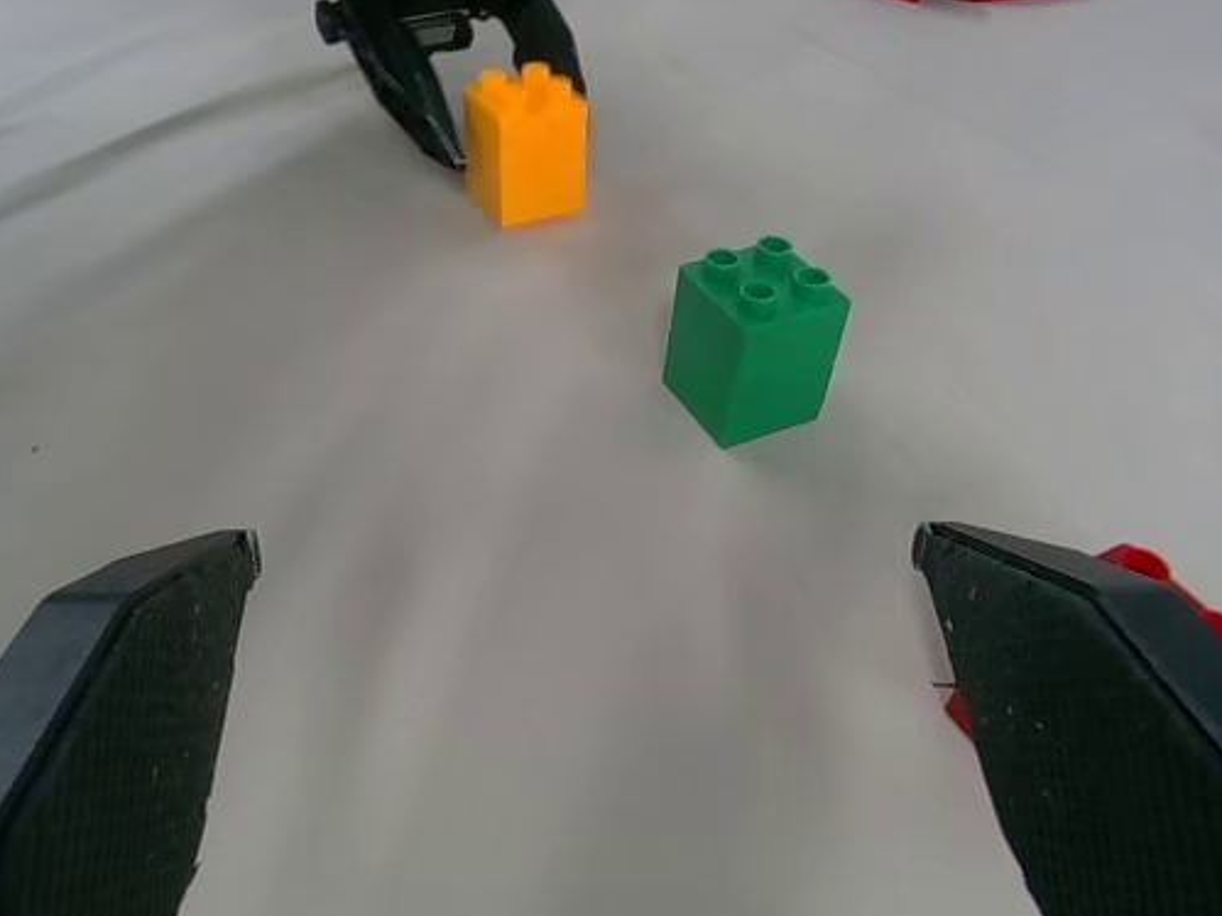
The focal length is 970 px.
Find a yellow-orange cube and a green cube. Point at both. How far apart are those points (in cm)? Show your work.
Yellow-orange cube: at (530, 116), depth ≈ 29.8 cm
Green cube: at (760, 317), depth ≈ 22.5 cm
Gap across the image ≈ 9.2 cm
Depth gap = 29.8 - 22.5 = 7.3 cm
Straight-line distance = √(gap across the image² + depth gap²) = √(9.2² + 7.3²) = 11.7 cm
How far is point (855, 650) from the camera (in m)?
0.206
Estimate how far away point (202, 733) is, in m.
0.086
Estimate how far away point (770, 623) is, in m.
0.211
